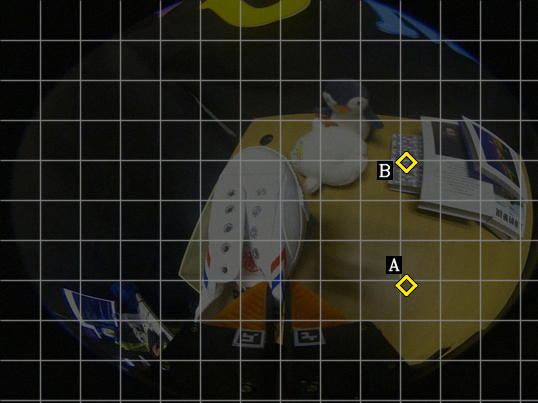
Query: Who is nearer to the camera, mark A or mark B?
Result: mark A
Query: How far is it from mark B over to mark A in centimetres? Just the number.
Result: 28.8
